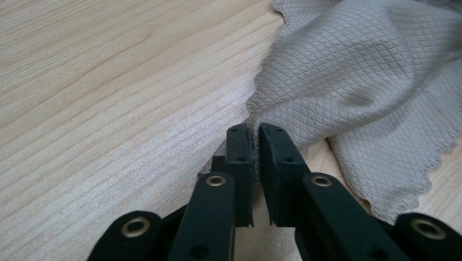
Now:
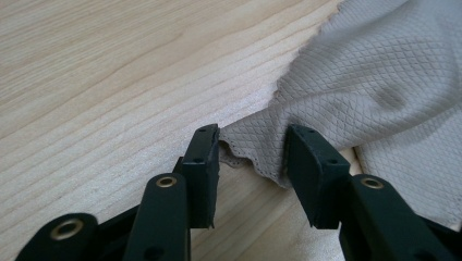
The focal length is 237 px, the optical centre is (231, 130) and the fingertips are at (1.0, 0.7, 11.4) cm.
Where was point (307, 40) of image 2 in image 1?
[274, 33]
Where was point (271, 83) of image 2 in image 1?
[241, 75]
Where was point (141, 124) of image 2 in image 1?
[112, 123]
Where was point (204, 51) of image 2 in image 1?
[173, 50]
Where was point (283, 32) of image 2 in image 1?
[250, 27]
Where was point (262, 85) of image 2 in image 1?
[231, 78]
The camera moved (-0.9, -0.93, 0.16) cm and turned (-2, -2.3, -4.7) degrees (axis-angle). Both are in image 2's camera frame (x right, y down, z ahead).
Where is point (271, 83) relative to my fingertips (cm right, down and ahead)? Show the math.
Same point in image 1: (241, 75)
Lens distortion: small
Without the rotation = (241, 75) rotated by (2, 2.3, 4.7) degrees = (256, 67)
Disparity in y = 67 - 83 = -16 px
Pixels from centre = 67 - 130 = -63 px
Depth = (focal length * move down - pixels from centre * move ahead) / disparity = (237 * (-0.93) - (-63) * 0.16) / (-16) = (-220.41 - (-10.08)) / (-16) = -210.33 / (-16) = 13.1 cm
Right of the camera = (x - centre x) * depth / focal length = (271 - 231) * 13.1 / 237 = 2.2 cm
Down from the camera = (y - centre y) * depth / focal length = (83 - 130) * 13.1 / 237 = -2.6 cm
Offset = (right, down, depth) - fingertips = (2.2, -2.6, 13.1) - (1.0, 0.7, 11.4) = (1.2, -3.3, 1.7) cm
Would closing now pinch that exact spot? no
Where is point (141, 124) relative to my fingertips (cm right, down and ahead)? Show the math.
Same point in image 1: (112, 123)
Lens distortion: small
Without the rotation = (112, 123) rotated by (2, 2.3, 4.7) degrees = (125, 106)
Disparity in y = 106 - 124 = -18 px
Pixels from centre = 106 - 130 = -24 px
Depth = (focal length * move down - pixels from centre * move ahead) / disparity = (237 * (-0.93) - (-24) * 0.16) / (-18) = (-220.41 - (-3.84)) / (-18) = -216.57 / (-18) = 12.0 cm
Right of the camera = (x - centre x) * depth / focal length = (141 - 231) * 12.0 / 237 = -4.6 cm
Down from the camera = (y - centre y) * depth / focal length = (124 - 130) * 12.0 / 237 = -0.3 cm
Offset = (right, down, depth) - fingertips = (-4.6, -0.3, 12.0) - (1.0, 0.7, 11.4) = (-5.6, -1.0, 0.6) cm
Would closing now pinch that exact spot? no
